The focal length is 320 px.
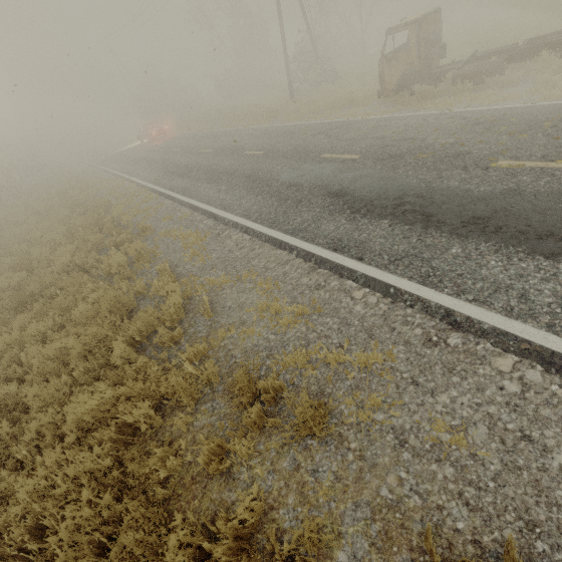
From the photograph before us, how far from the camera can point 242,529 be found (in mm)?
2828

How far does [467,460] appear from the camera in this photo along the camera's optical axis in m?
2.86

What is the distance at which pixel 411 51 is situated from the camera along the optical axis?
38.8 ft

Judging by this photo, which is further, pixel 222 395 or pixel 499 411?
pixel 222 395

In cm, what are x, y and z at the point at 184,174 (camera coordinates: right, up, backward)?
(-441, 485, -1443)

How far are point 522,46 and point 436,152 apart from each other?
711 cm

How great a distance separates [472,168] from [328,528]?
21.6 ft

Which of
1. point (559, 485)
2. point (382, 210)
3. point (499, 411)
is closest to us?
point (559, 485)

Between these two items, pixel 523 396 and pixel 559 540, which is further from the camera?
pixel 523 396

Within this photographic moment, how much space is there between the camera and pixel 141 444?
4150 millimetres

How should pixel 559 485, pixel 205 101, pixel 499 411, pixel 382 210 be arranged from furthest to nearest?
pixel 205 101 > pixel 382 210 > pixel 499 411 > pixel 559 485

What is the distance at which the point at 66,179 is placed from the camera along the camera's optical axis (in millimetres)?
24670

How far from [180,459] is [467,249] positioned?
4715 millimetres

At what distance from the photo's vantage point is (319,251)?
5.97 m

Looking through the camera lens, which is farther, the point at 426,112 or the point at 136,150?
the point at 136,150

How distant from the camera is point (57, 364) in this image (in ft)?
19.1

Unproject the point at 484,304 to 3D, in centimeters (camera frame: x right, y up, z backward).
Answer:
(241, -28, -392)

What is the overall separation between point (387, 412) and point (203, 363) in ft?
8.81

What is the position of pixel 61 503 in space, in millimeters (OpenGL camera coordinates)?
(-2453, -2482, -3472)

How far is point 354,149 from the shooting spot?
956cm

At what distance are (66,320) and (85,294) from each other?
32.8 inches

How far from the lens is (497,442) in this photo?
291 centimetres
